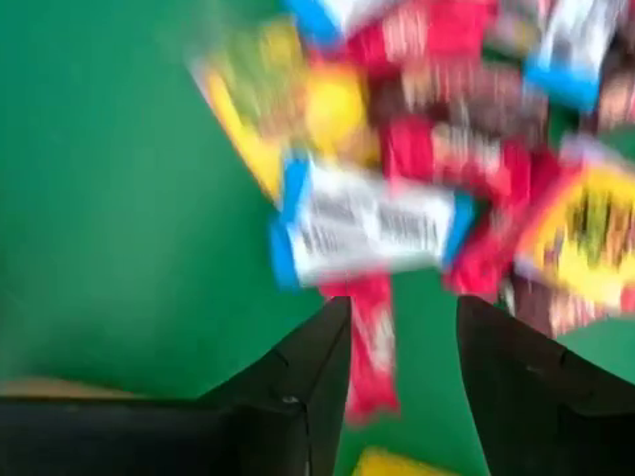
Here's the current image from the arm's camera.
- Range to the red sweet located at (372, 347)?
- about 20.4 cm
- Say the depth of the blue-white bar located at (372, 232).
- about 19.6 cm
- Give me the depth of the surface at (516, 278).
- about 21.2 cm
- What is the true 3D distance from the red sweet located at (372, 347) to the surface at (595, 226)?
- about 12.9 cm
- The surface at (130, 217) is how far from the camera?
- about 20.2 cm
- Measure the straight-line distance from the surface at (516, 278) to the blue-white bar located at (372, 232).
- about 8.2 cm
